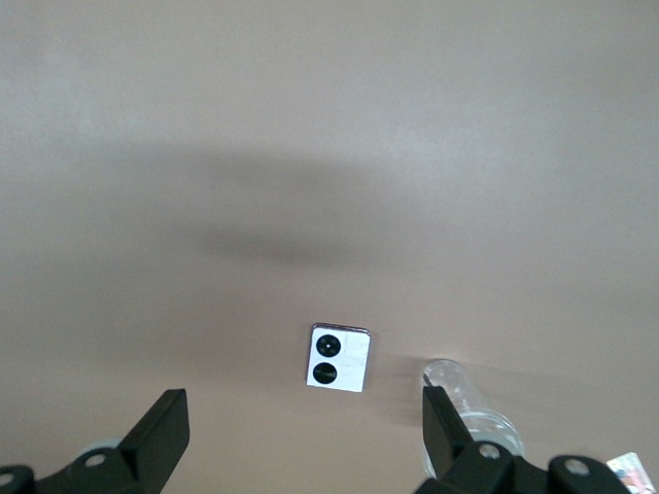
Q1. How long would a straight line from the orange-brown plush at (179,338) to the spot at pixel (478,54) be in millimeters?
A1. No orange-brown plush in this image.

